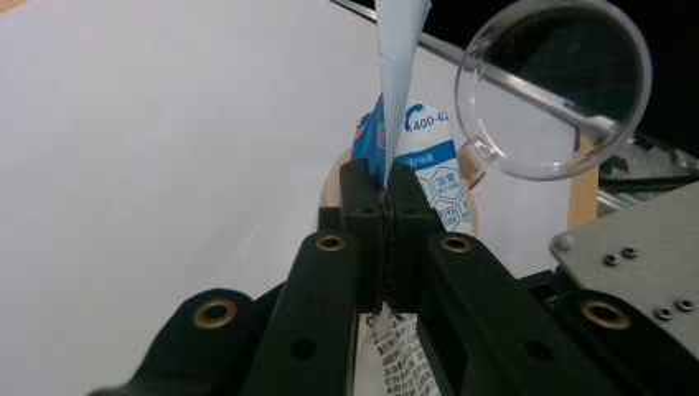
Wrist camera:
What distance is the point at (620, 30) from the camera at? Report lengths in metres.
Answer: 0.134 m.
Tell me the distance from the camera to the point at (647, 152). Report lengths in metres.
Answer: 1.505 m.
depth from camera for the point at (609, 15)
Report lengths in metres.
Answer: 0.134 m.
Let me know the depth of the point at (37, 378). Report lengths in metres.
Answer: 0.183 m.
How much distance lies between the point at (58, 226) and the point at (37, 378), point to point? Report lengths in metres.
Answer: 0.086 m.
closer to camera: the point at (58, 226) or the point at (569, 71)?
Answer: The point at (569, 71).
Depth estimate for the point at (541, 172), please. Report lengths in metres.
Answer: 0.167 m.
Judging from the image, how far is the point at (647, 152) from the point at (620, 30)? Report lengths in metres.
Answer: 1.801 m.
